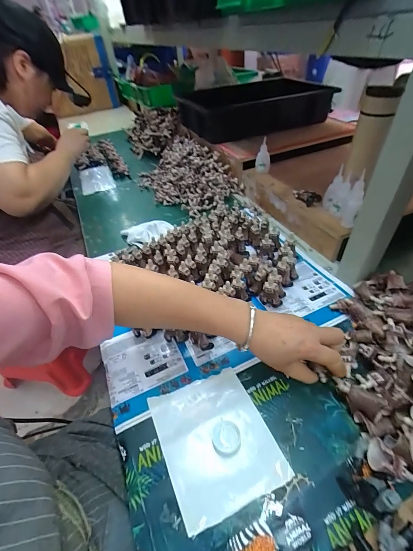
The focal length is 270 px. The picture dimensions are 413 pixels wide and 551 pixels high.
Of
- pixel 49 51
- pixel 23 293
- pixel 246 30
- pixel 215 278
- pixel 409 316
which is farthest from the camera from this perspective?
pixel 49 51

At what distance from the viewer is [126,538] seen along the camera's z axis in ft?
0.969

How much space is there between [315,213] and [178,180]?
1.287 ft

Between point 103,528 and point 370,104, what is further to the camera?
point 370,104

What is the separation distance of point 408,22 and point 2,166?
76.4 cm

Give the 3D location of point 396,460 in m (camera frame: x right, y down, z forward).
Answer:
(0.193, 0.188, 0.273)

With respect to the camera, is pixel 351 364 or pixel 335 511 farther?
pixel 351 364

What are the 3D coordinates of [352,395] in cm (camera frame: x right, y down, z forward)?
(17.2, 14.1, 31.9)

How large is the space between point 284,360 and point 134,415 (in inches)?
8.01

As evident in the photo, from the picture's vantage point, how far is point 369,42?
0.361 metres

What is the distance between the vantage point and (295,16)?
43.7cm

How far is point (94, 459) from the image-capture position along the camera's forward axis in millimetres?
364

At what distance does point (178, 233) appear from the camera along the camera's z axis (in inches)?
22.36

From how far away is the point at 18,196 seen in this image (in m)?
0.651

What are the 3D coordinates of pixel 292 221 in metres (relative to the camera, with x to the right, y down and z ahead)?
(0.192, -0.119, 0.604)

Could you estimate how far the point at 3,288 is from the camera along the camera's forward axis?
0.243 meters

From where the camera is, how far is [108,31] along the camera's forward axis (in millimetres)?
1834

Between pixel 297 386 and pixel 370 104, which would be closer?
pixel 297 386

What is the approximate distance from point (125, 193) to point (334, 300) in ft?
2.249

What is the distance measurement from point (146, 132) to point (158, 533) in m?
1.119

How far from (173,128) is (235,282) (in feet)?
2.734

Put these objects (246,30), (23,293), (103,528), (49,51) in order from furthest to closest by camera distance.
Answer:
(49,51) > (246,30) > (103,528) > (23,293)

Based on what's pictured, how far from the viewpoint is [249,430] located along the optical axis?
321 mm
